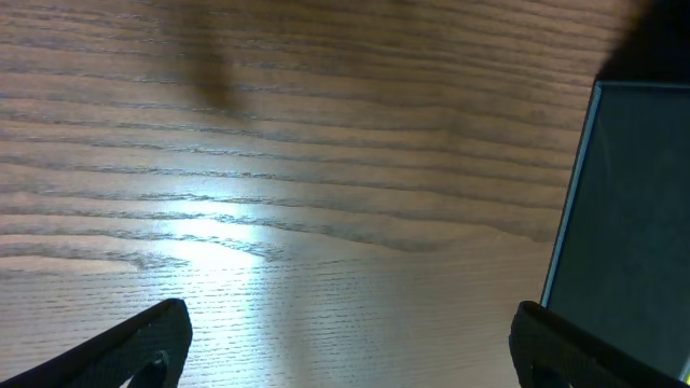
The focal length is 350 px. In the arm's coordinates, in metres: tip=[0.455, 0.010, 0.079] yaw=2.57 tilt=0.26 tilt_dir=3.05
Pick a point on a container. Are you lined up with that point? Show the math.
Container: pixel (636, 216)
Spot straight below the gripper: (305, 204)
Error right in the picture ≈ 0.160 m
Error up in the picture ≈ -0.003 m
Picture right, in the arm's axes = (cos(yaw), sin(yaw)) = (cos(2.57), sin(2.57)) = (-0.841, 0.541)
Picture up, in the arm's axes = (-sin(yaw), cos(yaw)) = (-0.541, -0.841)
Move = error right × picture right + error up × picture up = 0.160 × (-0.841, 0.541) + (-0.003) × (-0.541, -0.841) = (-0.133, 0.089) m
New position = tip + move = (0.455, 0.010) + (-0.133, 0.089) = (0.322, 0.099) m
Length of the move = √((-0.133)² + 0.089²) = 0.160 m
Lined up (within 0.02 m)? 0.160 ≥ 0.02, so no
